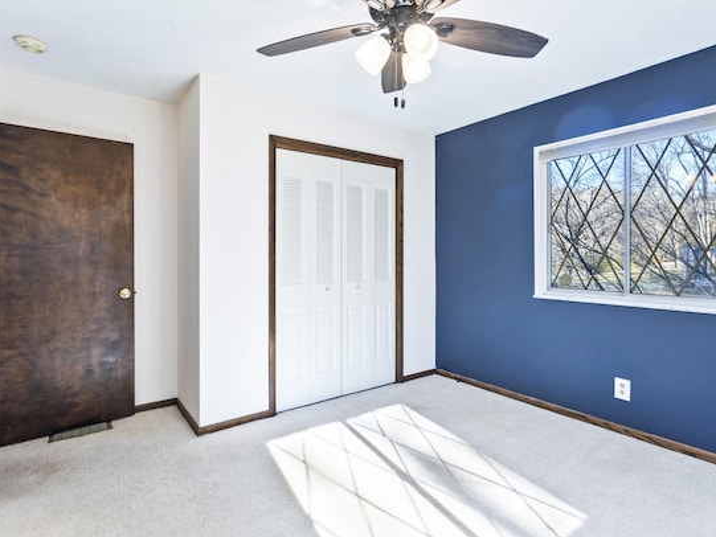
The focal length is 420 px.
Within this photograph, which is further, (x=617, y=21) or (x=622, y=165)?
(x=622, y=165)

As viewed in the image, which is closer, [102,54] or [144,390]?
[102,54]

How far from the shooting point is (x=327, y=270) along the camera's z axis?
3.42m

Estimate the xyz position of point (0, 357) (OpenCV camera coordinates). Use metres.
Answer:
(-2.22, 0.56, 2.73)

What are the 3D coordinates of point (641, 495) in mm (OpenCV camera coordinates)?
(1412, 1130, 2023)

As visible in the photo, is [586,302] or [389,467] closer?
[389,467]

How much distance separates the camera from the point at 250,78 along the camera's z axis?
2.87 m

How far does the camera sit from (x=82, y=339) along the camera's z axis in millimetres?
2984

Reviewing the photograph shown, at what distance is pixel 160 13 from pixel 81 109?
133 centimetres

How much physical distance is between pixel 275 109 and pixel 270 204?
27.7 inches

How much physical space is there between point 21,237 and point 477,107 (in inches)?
130

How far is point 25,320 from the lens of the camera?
110 inches

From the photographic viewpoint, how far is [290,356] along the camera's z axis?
324 centimetres

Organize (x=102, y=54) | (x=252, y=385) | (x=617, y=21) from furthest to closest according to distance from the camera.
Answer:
(x=252, y=385), (x=102, y=54), (x=617, y=21)

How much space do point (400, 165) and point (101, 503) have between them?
10.3 ft

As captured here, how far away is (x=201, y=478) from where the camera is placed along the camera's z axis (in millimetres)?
2273

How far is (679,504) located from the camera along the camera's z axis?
6.35 feet

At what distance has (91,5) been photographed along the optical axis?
2.09 metres

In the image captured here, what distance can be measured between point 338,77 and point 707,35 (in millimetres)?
2115

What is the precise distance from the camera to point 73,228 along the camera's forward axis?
2.94 meters

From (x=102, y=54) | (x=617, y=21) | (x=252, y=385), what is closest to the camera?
(x=617, y=21)

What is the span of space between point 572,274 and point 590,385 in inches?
32.6

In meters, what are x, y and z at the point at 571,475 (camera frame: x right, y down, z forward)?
(1.16, 1.12, 2.22)
